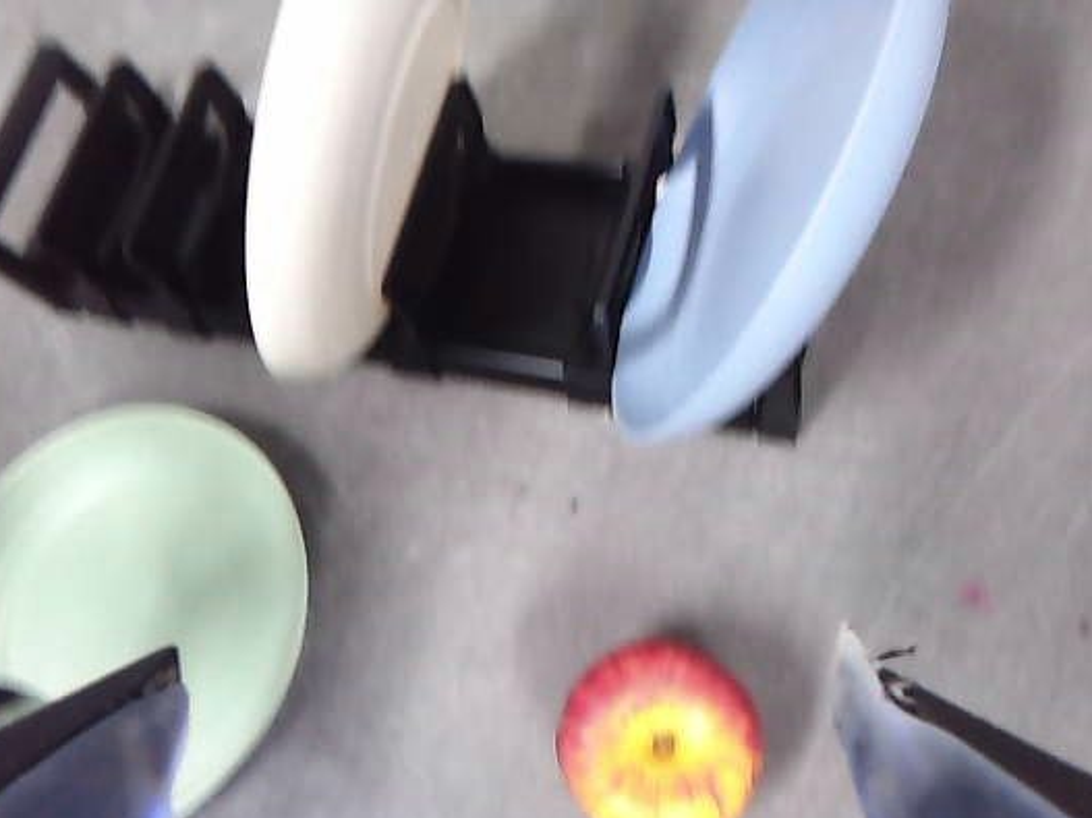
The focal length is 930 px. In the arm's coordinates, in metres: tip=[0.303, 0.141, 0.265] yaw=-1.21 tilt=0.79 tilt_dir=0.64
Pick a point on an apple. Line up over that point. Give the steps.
Apple: pixel (662, 746)
Going straight down, the gripper lands at: (663, 782)
Gap right in the image ≈ 0.000 m
Gap up in the image ≈ 0.011 m
Image right, in the arm's axes = (cos(yaw), sin(yaw)) = (cos(-1.21), sin(-1.21)) = (0.353, -0.936)
Image up, in the arm's axes = (-sin(yaw), cos(yaw)) = (0.936, 0.353)
Move = gap right × image right + gap up × image up = 0.000 × (0.353, -0.936) + 0.011 × (0.936, 0.353) = (0.010, 0.004) m
New position = tip + move = (0.303, 0.141) + (0.010, 0.004) = (0.313, 0.145) m
Distance to move = √(0.010² + 0.004²) = 0.011 m
Lined up before moving (within 0.02 m)? 0.011 < 0.02, so yes
